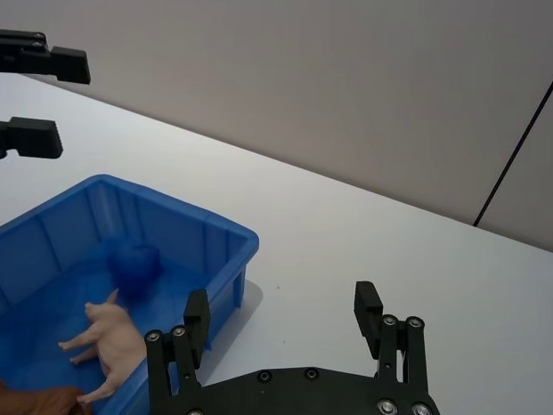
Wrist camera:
Query: Who's farther from the camera here, point <374, 102> or point <61, 233>?
Result: Point <374, 102>.
Query: Depth reading at point <344, 303>?
Result: 0.327 m.
Query: What's the spatial distance between point <374, 102> and point <287, 305>?
Result: 0.291 m.
Query: Would point <531, 250> be farther from the viewpoint than point <287, 305>? Write 1 for yes and 0 for no.
Result: 1
